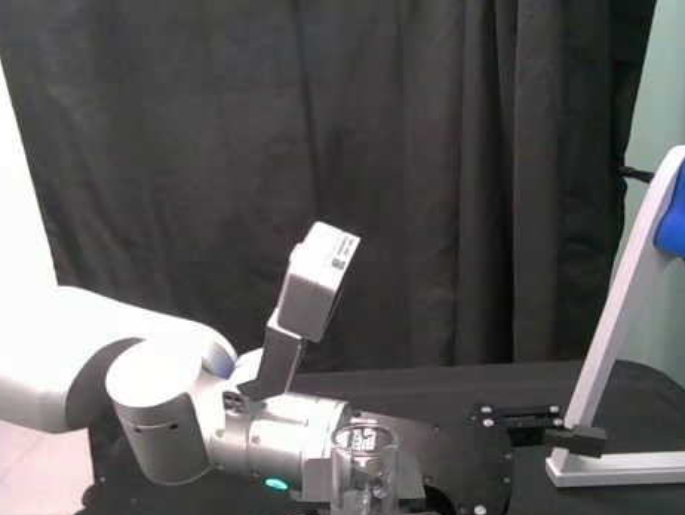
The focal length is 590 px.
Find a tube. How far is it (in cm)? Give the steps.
Pixel: (363, 496)
Edge pixels: (331, 507), (399, 507)
Size in pixels = 399 - 331 = 68 px
Actual size ~ 1.7 cm
Distance from the camera = focal length * actual size / size in pixels = 590 * 1.7 / 68 = 14.8 cm
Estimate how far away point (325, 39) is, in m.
1.089
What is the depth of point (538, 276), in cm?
82.0
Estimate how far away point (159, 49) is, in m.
1.142
